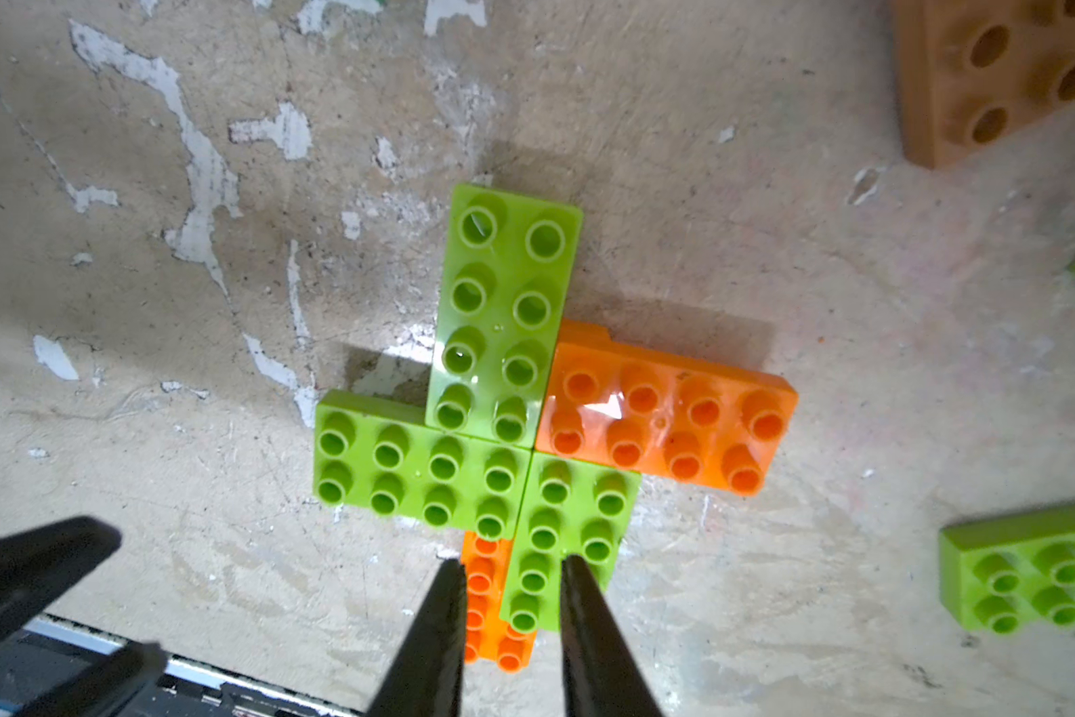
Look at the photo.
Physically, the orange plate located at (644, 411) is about 6.2 cm in length.
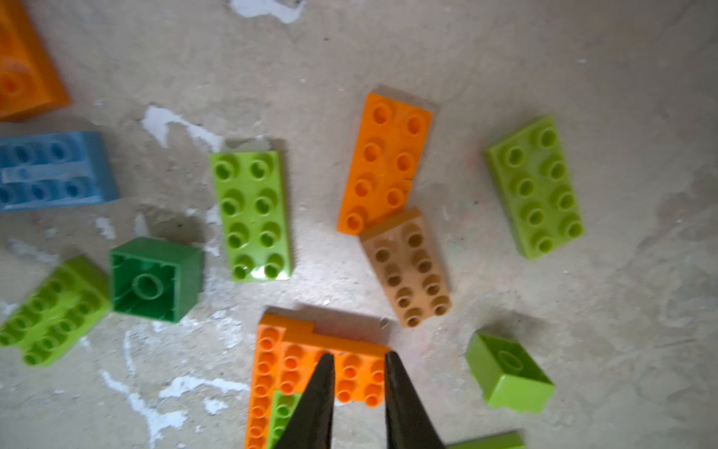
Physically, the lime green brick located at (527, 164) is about 6.3 cm in length.
